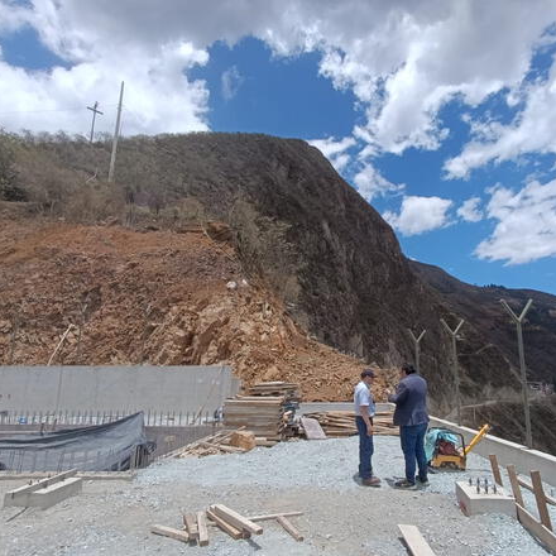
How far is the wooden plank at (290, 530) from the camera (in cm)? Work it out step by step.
Edge pixels: (278, 516), (302, 541)
True size ≈ 37.2 cm
Apparent size = √((302 - 278)² + (541 - 516)²) = 35 px
Focal length ≈ 460 px
Distance from the camera = focal length × true size / apparent size = 460 × 37.2 / 35 = 488.9 cm
